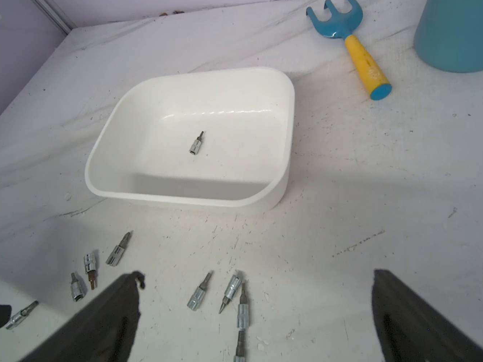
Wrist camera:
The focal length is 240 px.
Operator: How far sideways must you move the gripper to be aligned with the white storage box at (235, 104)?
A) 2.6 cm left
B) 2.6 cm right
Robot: A
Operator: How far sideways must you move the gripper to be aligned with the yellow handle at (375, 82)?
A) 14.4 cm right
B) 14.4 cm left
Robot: A
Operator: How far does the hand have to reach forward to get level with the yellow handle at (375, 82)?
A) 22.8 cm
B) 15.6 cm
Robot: A
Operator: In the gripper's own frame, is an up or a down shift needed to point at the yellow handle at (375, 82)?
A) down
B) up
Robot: B
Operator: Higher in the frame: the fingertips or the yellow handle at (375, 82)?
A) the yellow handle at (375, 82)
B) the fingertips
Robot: A
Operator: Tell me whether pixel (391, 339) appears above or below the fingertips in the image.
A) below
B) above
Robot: A
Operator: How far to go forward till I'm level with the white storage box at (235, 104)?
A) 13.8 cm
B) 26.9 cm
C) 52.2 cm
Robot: B
